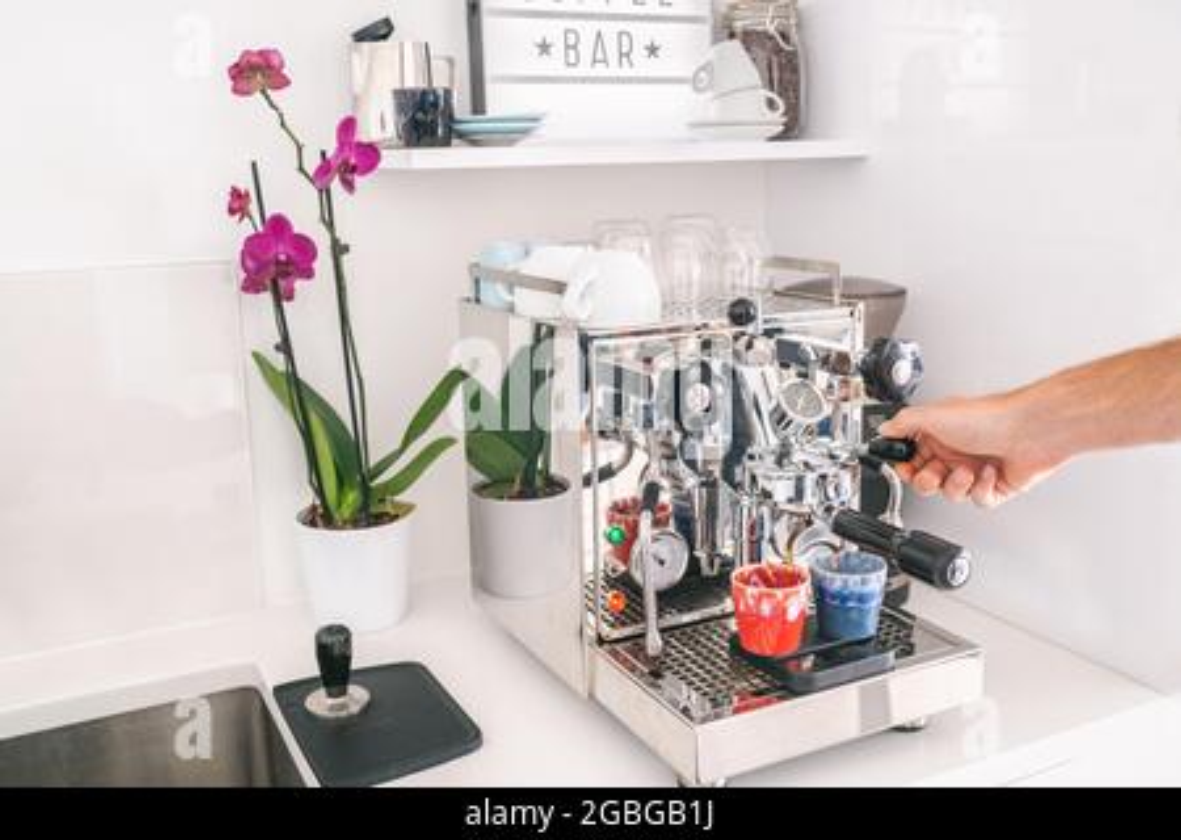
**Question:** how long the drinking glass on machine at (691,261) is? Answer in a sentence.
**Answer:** The overall length of the drinking glass on machine at (691,261) works out to 0.3 feet.

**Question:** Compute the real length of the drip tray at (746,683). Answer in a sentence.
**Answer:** A ruler laid along the drip tray at (746,683) would read about 0.9 feet.

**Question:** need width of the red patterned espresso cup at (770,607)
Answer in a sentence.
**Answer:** Side to side, the width of the red patterned espresso cup at (770,607) is about 0.2 feet.

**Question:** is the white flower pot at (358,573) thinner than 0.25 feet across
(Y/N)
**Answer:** N

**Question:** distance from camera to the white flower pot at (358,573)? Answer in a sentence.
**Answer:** In camera coordinates, the white flower pot at (358,573) has a depth of 5.5 feet.

